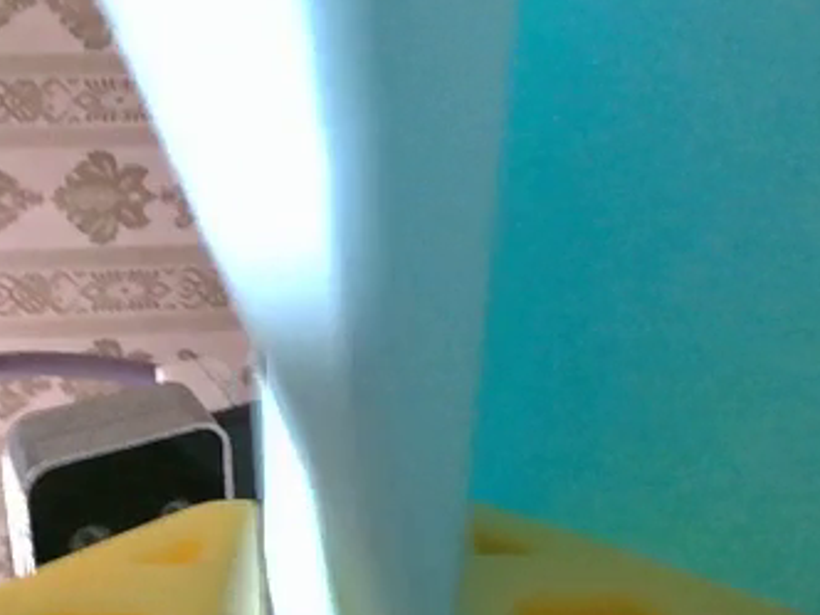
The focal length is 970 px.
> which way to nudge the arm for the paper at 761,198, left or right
right
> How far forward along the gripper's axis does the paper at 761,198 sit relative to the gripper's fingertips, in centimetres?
5.7
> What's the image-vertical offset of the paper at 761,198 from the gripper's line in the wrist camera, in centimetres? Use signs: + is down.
-0.8
